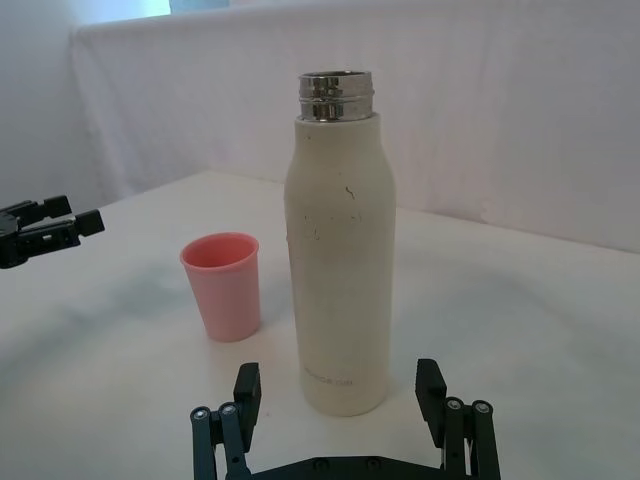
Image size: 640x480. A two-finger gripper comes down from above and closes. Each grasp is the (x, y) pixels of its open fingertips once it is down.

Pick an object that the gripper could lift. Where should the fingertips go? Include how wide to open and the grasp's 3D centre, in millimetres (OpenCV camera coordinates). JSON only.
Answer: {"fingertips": [[174, 287], [273, 268]], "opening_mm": 88, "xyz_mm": [-88, 28, 356]}

